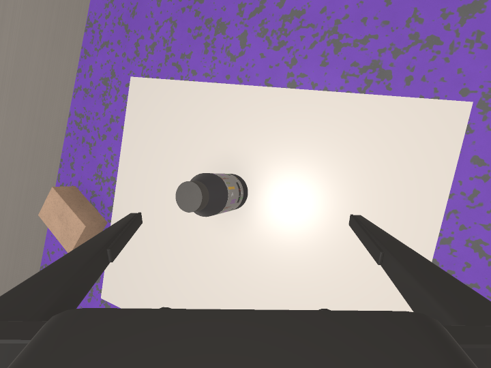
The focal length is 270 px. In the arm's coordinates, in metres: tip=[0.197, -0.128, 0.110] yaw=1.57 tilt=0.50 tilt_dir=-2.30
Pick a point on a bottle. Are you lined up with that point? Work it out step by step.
Bottle: at (212, 193)
Going straight down, the gripper lands at: (305, 195)
Offset right in the picture ≈ -0.078 m
Offset up in the picture ≈ 0.004 m
Picture right, in the arm's axes = (cos(yaw), sin(yaw)) = (cos(1.57), sin(1.57)) = (0.001, 1.000)
Picture up, in the arm's axes = (-sin(yaw), cos(yaw)) = (-1.000, 0.001)
Move = offset right × picture right + offset up × picture up = -0.078 × (0.001, 1.000) + 0.004 × (-1.000, 0.001) = (-0.004, -0.078) m
Goal = tip + move = (0.197, -0.128) + (-0.004, -0.078) = (0.193, -0.206) m
Length of the move = √((-0.004)² + (-0.078)²) = 0.078 m
Lined up (within 0.02 m)? 0.078 ≥ 0.02, so no
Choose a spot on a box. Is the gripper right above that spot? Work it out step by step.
Box: at (71, 217)
Going straight down, the gripper lands at: (305, 195)
Offset right in the picture ≈ -0.341 m
Offset up in the picture ≈ -0.041 m
Picture right, in the arm's axes = (cos(yaw), sin(yaw)) = (cos(1.57), sin(1.57)) = (0.001, 1.000)
Picture up, in the arm's axes = (-sin(yaw), cos(yaw)) = (-1.000, 0.001)
Move = offset right × picture right + offset up × picture up = -0.341 × (0.001, 1.000) + (-0.041) × (-1.000, 0.001) = (0.041, -0.341) m
Goal = tip + move = (0.197, -0.128) + (0.041, -0.341) = (0.238, -0.469) m
Length of the move = √(0.041² + (-0.341)²) = 0.343 m
Lined up (within 0.02 m)? 0.343 ≥ 0.02, so no
